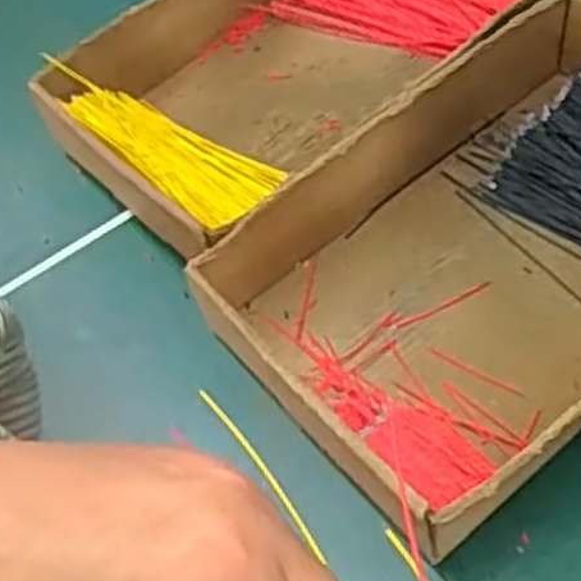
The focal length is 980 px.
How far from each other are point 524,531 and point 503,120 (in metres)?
0.20

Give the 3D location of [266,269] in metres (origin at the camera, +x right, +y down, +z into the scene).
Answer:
(-0.010, -0.009, 0.424)

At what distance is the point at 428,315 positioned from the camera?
1.345ft

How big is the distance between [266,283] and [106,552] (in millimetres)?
232

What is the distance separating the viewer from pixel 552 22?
452 millimetres

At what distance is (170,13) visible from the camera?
511 mm

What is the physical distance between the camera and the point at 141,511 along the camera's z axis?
21.6 centimetres

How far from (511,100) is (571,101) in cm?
3.3

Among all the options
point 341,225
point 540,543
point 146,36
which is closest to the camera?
point 540,543

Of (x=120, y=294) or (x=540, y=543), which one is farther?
(x=120, y=294)

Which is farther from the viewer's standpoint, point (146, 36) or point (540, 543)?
point (146, 36)

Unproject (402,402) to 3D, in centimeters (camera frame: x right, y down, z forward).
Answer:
(4.4, 4.4, 38.4)

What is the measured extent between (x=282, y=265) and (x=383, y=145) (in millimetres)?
69

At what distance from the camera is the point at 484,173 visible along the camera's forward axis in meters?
0.45

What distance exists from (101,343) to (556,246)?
204 mm

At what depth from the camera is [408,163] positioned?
442mm

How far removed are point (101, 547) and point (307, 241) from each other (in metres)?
0.24

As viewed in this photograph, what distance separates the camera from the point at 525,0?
0.45 meters

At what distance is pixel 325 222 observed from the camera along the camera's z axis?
430 millimetres

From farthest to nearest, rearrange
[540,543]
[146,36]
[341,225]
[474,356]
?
[146,36]
[341,225]
[474,356]
[540,543]

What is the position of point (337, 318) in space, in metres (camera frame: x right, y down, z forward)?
(0.020, 0.012, 0.417)

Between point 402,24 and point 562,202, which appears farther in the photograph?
point 402,24

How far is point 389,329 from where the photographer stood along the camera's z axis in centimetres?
40.8
